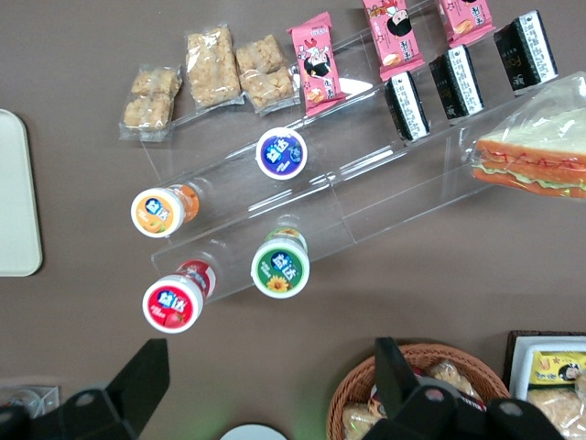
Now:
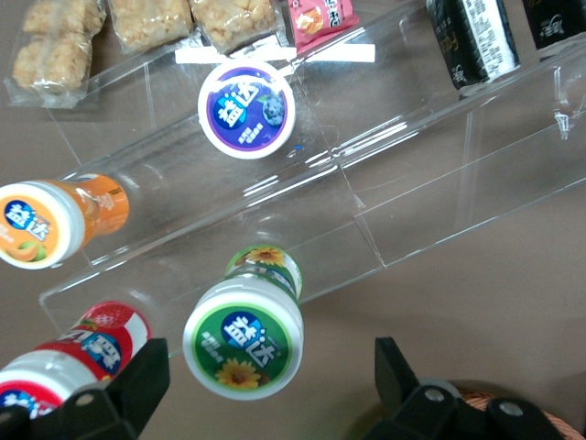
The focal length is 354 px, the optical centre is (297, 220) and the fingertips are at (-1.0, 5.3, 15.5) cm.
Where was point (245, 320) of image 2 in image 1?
[282, 255]
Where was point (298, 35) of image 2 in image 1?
[307, 103]
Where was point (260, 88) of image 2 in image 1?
[289, 143]
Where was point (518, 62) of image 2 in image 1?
[429, 131]
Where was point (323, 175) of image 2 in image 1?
[321, 189]
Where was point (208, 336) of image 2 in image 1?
[264, 264]
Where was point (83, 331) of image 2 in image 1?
[188, 270]
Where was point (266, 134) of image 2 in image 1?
[291, 166]
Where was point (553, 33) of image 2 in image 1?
[451, 113]
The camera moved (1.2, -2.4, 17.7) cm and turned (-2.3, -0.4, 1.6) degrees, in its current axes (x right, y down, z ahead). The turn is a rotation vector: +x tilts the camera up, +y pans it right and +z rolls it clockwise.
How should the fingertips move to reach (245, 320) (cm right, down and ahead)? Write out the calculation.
Same point in image 1: (282, 255)
Lens distortion: small
With the camera's turn undone = (282, 255) rotated by (2.3, 0.4, -1.6) degrees = (285, 241)
Disparity in y = 241 - 320 = -79 px
Pixels from centre = 241 - 220 = 21 px
Depth = (focal length · move down - pixels from centre · move ahead) / disparity = (354 · (-2.4) - 21 · 17.7) / (-79) = (-849.6 - 371.7) / (-79) = -1221.3 / (-79) = 15.5 cm
Right of the camera = (x - centre x) · depth / focal length = (245 - 297) · 15.5 / 354 = -2.3 cm
Down from the camera = (y - centre y) · depth / focal length = (320 - 220) · 15.5 / 354 = 4.4 cm
Offset = (right, down, depth) - fingertips = (-2.3, 4.4, 15.5) - (-1.0, 5.3, 15.5) = (-1.3, -0.9, 0.0) cm
Would the fingertips close on that exact spot? maybe
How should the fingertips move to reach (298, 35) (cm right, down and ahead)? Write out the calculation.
Same point in image 1: (307, 103)
Lens distortion: small
With the camera's turn undone = (307, 103) rotated by (2.3, 0.4, -1.6) degrees = (306, 87)
Disparity in y = 87 - 35 = 52 px
Pixels from centre = 87 - 220 = -133 px
Depth = (focal length · move down - pixels from centre · move ahead) / disparity = (354 · (-2.4) - (-133) · 17.7) / 52 = (-849.6 - (-2354.1)) / 52 = 1504.5 / 52 = 28.9 cm
Right of the camera ≈ 0.1 cm
Down from the camera ≈ -15.3 cm
Offset = (right, down, depth) - fingertips = (0.1, -15.3, 28.9) - (-1.0, 5.3, 15.5) = (1.1, -20.6, 13.4) cm
Would the fingertips close on that exact spot? no
